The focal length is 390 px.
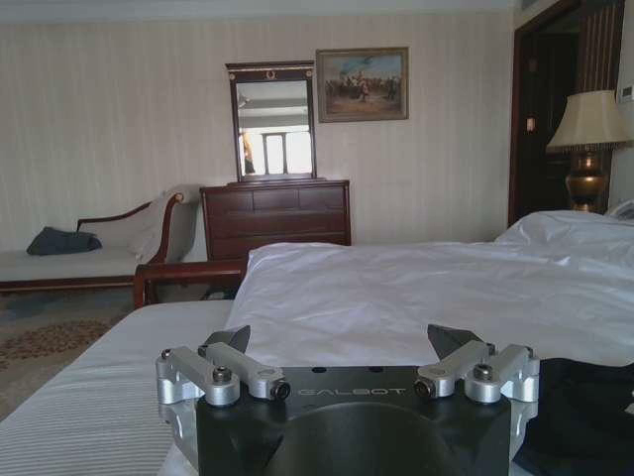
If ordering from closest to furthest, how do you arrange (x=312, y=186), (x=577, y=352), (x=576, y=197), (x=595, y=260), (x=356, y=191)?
1. (x=577, y=352)
2. (x=595, y=260)
3. (x=576, y=197)
4. (x=312, y=186)
5. (x=356, y=191)

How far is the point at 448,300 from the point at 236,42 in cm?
311.9

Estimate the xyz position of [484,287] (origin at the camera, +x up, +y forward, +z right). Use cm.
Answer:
(-10.5, 96.2, 41.0)

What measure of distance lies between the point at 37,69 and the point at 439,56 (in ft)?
10.963

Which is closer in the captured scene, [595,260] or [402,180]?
[595,260]

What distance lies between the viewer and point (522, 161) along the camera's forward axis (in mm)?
3382

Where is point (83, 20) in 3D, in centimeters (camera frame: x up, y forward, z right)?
(180.7, 311.0, -189.2)

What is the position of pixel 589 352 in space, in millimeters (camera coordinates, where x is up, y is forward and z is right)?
(-170, 614, 429)

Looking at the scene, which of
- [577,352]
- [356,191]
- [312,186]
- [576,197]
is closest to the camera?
[577,352]

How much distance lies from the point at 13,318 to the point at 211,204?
5.180ft

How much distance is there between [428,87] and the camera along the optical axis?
3.375 metres

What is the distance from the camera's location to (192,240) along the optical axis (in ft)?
10.616

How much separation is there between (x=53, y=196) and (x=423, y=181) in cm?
321.9

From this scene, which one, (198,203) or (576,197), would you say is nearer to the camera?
(576,197)

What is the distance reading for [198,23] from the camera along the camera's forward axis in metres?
3.172

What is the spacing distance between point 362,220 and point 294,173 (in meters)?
0.736

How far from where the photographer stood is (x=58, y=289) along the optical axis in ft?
8.955

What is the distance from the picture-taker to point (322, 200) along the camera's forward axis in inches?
119.12

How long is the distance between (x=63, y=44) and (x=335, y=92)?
2.238 meters

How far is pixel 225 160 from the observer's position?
336.4 cm

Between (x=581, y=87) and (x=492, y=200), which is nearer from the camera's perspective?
(x=581, y=87)

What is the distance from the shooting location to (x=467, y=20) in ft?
10.830

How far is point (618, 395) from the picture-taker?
43.4 centimetres
